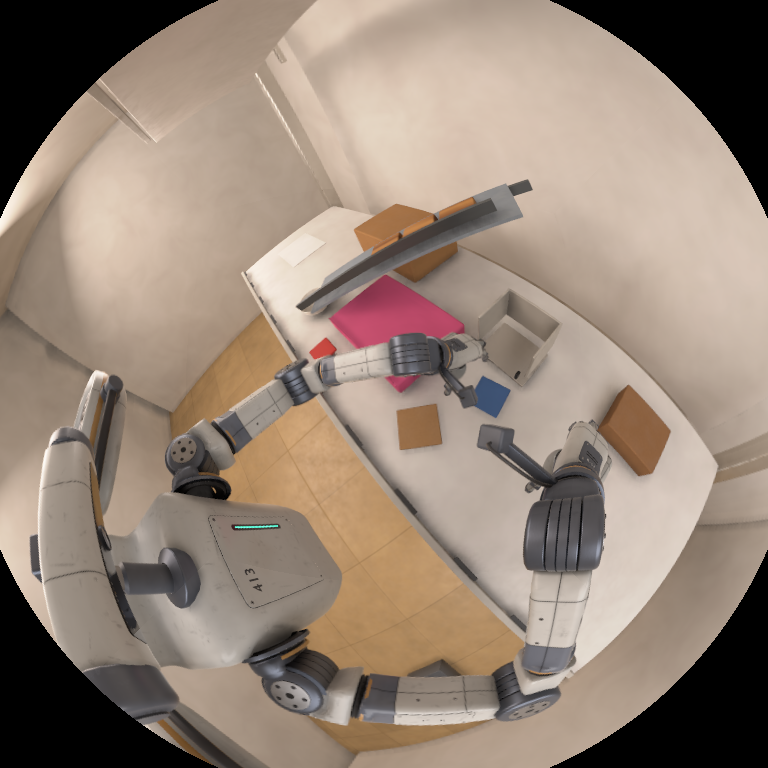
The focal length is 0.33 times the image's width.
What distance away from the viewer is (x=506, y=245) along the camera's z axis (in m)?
0.88

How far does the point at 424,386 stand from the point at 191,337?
2600 millimetres

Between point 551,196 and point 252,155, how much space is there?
2264mm

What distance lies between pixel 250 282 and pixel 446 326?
1.13 m

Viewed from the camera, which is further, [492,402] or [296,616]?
[492,402]

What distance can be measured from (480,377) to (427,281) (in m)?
0.38

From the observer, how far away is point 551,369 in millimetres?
534

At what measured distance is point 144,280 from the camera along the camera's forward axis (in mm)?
1374

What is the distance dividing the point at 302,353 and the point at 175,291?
2.03 metres

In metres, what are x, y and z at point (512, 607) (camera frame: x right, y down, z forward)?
(0.276, 0.480, 0.338)

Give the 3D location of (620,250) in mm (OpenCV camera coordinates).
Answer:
(727, -410, 448)

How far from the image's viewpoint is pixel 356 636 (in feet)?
3.19

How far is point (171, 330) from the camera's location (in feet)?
6.08

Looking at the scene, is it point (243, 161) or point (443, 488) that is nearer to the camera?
point (443, 488)

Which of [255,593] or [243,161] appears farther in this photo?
[243,161]

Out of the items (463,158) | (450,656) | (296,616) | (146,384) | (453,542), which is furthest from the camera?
(146,384)

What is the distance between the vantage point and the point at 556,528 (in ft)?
0.39

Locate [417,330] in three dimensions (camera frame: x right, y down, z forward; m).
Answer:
(0.087, -0.138, 0.637)

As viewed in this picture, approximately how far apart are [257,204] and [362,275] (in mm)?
2022

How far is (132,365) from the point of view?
1.69 metres

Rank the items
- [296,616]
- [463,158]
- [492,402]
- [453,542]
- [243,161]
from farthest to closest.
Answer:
1. [243,161]
2. [463,158]
3. [492,402]
4. [453,542]
5. [296,616]

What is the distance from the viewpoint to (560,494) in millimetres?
161

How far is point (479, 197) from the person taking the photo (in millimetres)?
433
